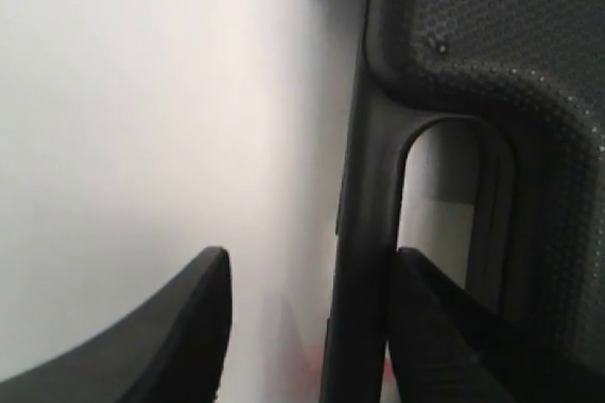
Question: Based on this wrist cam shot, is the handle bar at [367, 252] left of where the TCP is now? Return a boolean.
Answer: False

